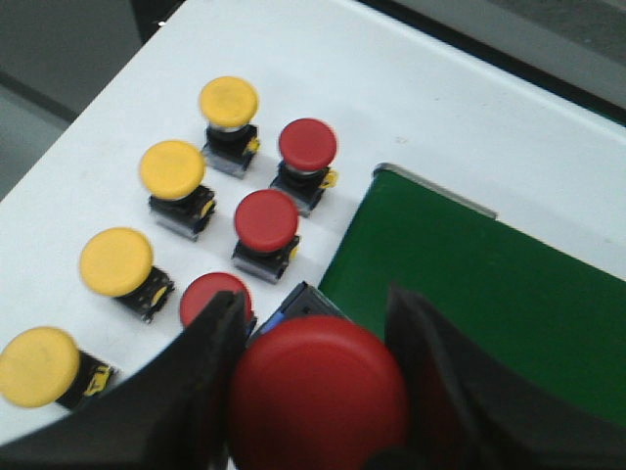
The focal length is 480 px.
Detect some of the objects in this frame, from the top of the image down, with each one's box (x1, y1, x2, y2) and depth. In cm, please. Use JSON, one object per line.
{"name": "yellow round cap bottle", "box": [200, 76, 258, 128], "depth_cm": 30.7}
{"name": "yellow round cap bottle", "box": [140, 140, 205, 200], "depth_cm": 28.5}
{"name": "green rectangular mat", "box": [320, 165, 626, 426], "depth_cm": 27.9}
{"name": "yellow round cap bottle", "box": [79, 227, 154, 297], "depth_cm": 26.2}
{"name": "yellow round cap bottle", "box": [0, 327, 80, 407], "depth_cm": 23.9}

